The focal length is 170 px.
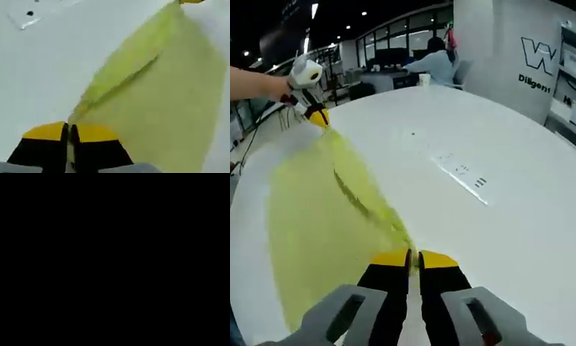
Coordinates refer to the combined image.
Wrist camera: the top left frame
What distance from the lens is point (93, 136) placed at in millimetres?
100

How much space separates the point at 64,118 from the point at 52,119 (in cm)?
1.2

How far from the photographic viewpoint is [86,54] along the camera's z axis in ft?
0.752

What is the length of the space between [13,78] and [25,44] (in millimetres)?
53

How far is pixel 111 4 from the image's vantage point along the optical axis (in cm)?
30.2

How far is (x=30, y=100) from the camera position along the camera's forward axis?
0.564 feet

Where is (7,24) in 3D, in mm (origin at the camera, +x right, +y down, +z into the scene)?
(-149, -83, 193)

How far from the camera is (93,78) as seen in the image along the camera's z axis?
21.7 centimetres

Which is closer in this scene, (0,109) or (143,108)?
(0,109)

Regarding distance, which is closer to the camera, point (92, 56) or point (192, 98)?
point (92, 56)

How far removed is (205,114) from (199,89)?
4.7 centimetres

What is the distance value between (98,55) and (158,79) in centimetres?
9.8

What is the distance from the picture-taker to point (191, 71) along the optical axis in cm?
30.2

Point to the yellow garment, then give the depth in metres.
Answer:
(172, 87), 0.258 metres

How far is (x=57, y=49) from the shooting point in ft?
0.696

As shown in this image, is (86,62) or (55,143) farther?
(86,62)

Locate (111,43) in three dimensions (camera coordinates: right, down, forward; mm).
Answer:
(-4, -65, 257)

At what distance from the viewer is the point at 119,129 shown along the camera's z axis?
194 mm
